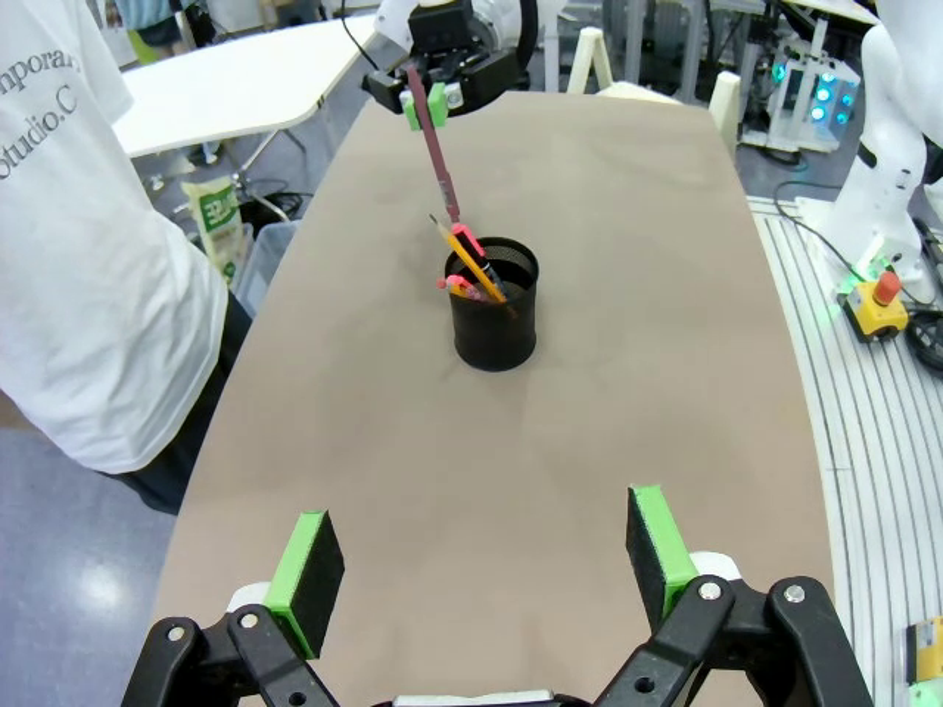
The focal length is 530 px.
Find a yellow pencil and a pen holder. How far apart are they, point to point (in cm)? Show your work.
Yellow pencil: at (492, 290), depth: about 45.1 cm
Pen holder: at (495, 338), depth: about 47.6 cm
Difference in the image plane: about 3.9 cm
Depth difference = 47.6 - 45.1 = 2.5 cm
Straight-line distance = sqrt(difference in the image plane^2 + depth difference^2) = sqrt(3.9^2 + 2.5^2) = 4.6 cm
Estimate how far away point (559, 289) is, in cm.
57.5
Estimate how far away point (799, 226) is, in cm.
80.7
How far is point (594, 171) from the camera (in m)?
0.69
